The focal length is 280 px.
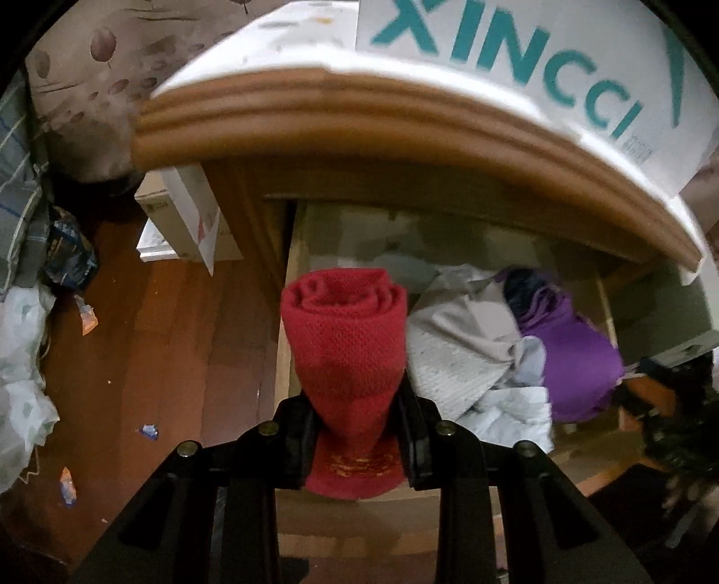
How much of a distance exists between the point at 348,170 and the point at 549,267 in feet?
1.132

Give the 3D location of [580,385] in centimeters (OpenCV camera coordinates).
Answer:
(21.7, 7.8, 19.8)

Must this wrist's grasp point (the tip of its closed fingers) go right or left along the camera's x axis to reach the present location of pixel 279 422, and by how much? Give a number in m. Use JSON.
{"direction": "left", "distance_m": 0.026}

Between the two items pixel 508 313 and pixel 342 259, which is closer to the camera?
pixel 508 313

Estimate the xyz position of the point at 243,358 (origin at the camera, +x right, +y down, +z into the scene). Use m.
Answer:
(-0.225, 0.105, 0.504)

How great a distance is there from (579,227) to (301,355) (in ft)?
0.687

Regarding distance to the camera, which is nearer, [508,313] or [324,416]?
[324,416]

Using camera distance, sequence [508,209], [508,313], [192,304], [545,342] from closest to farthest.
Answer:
[508,209]
[508,313]
[545,342]
[192,304]

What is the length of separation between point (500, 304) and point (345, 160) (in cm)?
16.0

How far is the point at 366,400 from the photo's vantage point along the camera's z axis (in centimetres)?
8.6

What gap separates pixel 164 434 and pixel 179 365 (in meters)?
0.154

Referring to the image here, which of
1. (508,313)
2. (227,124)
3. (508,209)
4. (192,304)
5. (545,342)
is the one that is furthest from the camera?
(192,304)

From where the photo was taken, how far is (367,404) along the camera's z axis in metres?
0.087

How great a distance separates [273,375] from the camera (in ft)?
1.637

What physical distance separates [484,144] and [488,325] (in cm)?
14.7

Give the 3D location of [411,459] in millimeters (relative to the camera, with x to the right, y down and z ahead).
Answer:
(15, 44, 70)

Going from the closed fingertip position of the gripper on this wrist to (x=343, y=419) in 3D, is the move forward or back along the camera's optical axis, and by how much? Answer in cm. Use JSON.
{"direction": "back", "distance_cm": 4.1}

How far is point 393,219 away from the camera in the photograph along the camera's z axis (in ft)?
1.057

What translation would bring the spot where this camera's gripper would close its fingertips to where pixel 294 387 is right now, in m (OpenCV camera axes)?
(-0.046, 0.024, 0.058)

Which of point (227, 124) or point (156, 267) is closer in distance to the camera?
point (227, 124)

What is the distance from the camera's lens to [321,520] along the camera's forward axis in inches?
4.70

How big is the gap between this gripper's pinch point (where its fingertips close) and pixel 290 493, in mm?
107

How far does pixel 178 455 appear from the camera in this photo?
0.197 feet

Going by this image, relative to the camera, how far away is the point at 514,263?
0.325 meters

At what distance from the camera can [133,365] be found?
0.464 metres

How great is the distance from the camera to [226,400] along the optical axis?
47.0 centimetres
